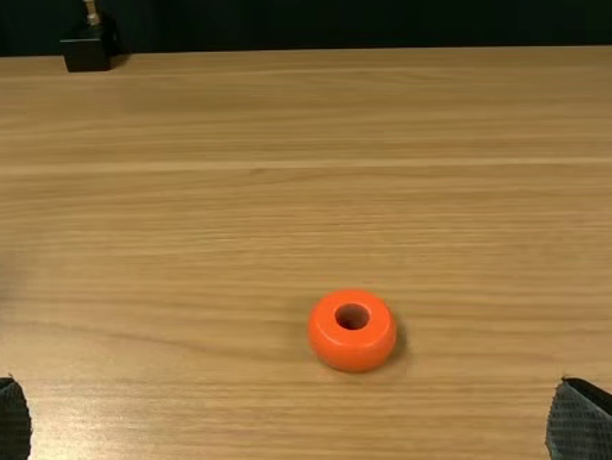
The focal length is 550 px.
Seen from the camera, the spot at column 199, row 290 lies at a depth of 31.4 cm.
The z-distance from the camera to the spot at column 261, row 48 is 71.1 cm.
The actual distance between the spot at column 199, row 290 and the spot at column 540, row 256 is close to 20.6 cm.
The spot at column 500, row 333 lies at roughly 28.9 cm from the camera.
The distance between the camera and the spot at column 540, row 256 comes out to 33.4 cm.
Measured in 3D, the distance from the spot at column 69, row 445 to the spot at column 261, row 48 is 58.1 cm.
Of the spot at column 69, row 445 and the spot at column 514, row 304, the shallower in depth is the spot at column 69, row 445.
